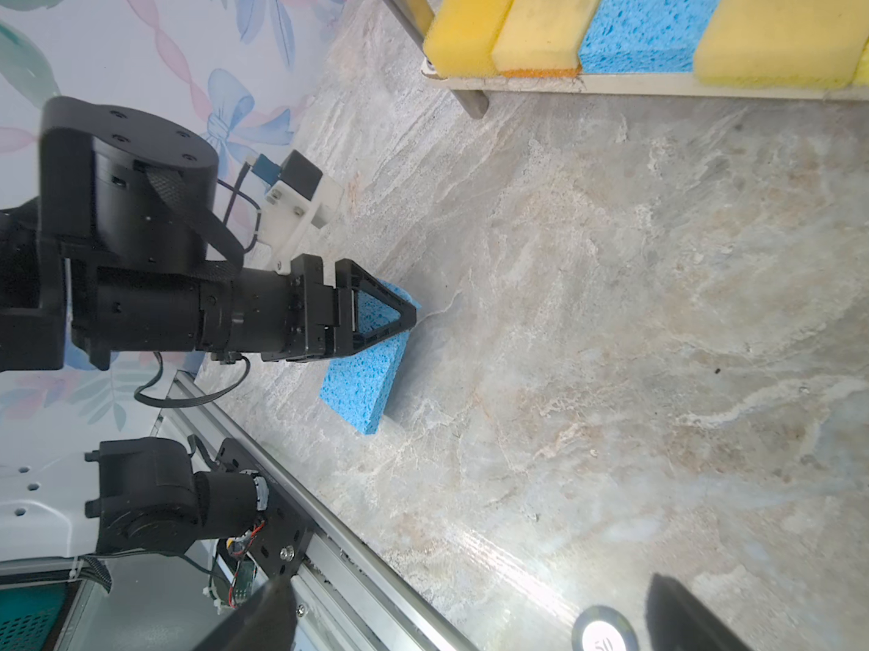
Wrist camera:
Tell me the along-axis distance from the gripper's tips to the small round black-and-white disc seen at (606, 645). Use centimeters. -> 8.8 cm
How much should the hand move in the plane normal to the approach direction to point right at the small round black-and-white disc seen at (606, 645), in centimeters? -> 8.5 cm right / 16.7 cm down
